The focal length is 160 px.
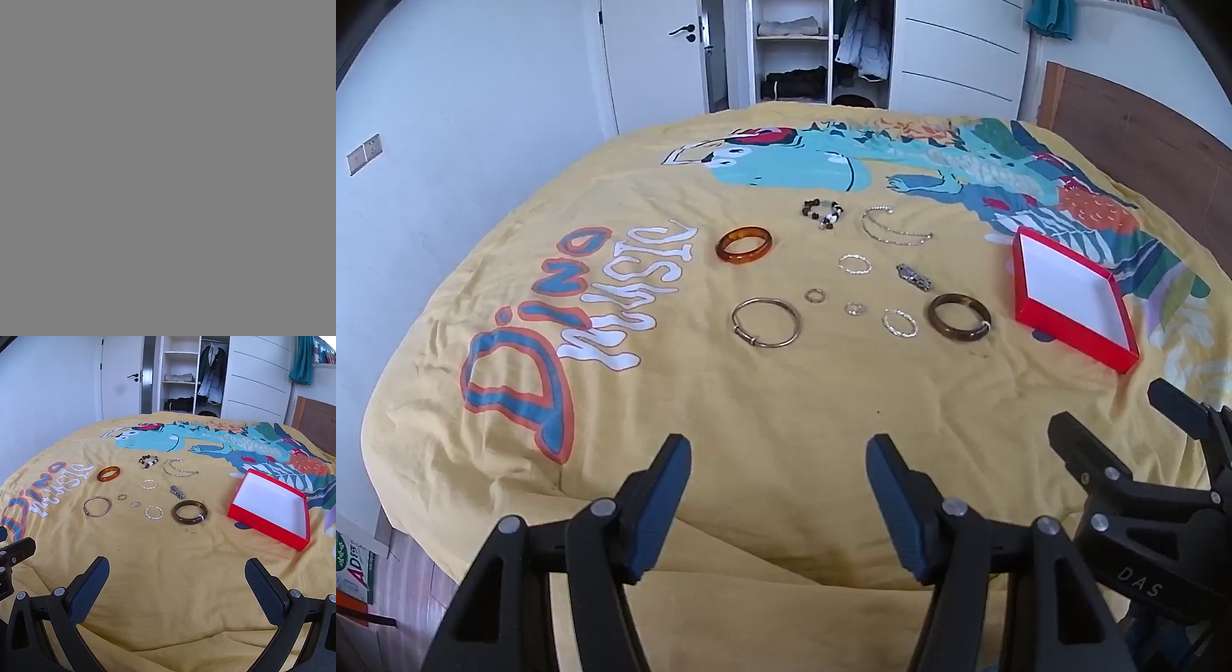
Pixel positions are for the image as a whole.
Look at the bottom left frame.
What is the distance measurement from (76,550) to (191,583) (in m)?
0.210

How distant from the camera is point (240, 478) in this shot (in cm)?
44.9

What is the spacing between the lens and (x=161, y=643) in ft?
0.503

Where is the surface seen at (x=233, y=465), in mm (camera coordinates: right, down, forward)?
(226, -136, 508)

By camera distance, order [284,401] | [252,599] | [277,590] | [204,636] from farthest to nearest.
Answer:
1. [284,401]
2. [252,599]
3. [204,636]
4. [277,590]

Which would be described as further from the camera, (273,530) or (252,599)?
(273,530)

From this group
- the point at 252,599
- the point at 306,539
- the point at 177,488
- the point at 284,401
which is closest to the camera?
the point at 252,599

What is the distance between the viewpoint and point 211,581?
221 millimetres

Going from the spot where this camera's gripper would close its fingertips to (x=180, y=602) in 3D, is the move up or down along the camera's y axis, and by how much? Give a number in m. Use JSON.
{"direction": "down", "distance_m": 0.099}

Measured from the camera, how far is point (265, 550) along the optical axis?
0.856 ft

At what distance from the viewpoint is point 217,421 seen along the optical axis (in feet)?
3.542

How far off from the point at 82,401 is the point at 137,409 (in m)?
0.892

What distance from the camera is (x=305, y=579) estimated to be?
200mm

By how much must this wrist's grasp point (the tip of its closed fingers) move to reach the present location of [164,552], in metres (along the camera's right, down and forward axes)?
(-0.015, 0.040, 0.138)

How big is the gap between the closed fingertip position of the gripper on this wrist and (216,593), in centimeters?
13.8

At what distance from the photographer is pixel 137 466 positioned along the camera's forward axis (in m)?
0.496

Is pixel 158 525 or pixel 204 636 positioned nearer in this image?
pixel 204 636

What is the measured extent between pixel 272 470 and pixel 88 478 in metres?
0.635

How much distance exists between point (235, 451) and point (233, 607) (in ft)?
2.027

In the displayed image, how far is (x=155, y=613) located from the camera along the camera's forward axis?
0.185 m

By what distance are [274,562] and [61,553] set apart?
40.2 centimetres

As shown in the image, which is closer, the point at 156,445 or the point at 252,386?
the point at 156,445

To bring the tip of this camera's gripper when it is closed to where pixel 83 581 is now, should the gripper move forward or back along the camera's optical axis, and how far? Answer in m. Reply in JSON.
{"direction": "back", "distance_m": 0.057}

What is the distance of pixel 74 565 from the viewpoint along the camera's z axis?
226 millimetres

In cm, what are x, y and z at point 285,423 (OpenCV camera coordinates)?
(128.3, -93.5, 125.6)

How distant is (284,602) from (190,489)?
0.370 meters

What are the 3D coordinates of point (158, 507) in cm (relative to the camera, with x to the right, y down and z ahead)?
(-2.0, 0.6, 35.6)
